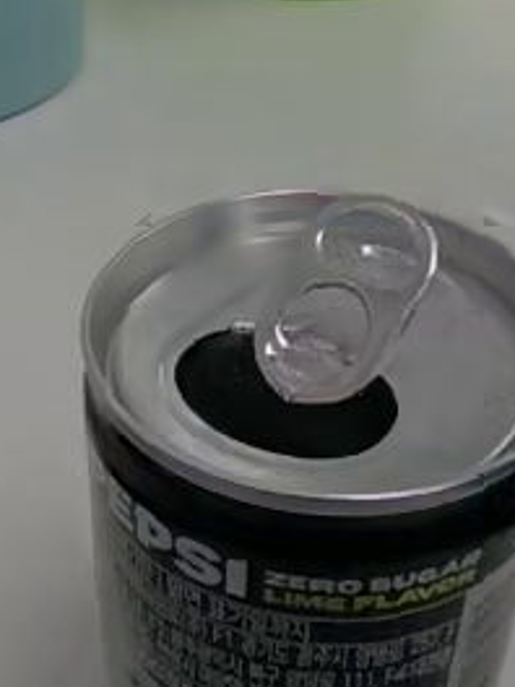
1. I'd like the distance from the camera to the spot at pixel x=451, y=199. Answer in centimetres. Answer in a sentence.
The spot at pixel x=451, y=199 has a depth from the camera of 33.2 cm.
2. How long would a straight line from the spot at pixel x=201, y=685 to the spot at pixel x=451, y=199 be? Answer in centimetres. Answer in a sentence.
Measured point to point, the spot at pixel x=201, y=685 and the spot at pixel x=451, y=199 are 24.5 cm apart.
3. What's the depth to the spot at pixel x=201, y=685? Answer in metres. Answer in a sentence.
From the viewpoint of this photo, the spot at pixel x=201, y=685 is 0.113 m away.
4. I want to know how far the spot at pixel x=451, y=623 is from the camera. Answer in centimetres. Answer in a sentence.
The camera sees the spot at pixel x=451, y=623 at a depth of 10.6 cm.
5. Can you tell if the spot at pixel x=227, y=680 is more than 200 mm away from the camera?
no
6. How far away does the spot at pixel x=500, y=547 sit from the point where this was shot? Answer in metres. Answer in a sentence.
In this image, the depth of the spot at pixel x=500, y=547 is roughly 0.103 m.
